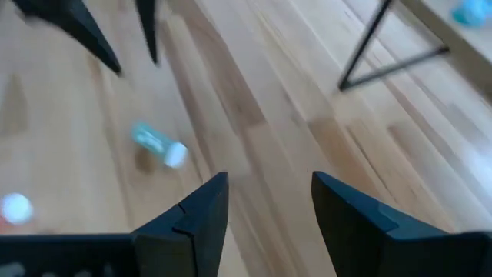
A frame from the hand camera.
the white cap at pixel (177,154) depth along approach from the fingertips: 15.6 centimetres
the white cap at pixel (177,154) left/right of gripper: left
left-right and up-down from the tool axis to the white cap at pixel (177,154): 9.2 centimetres left / 5.7 centimetres down
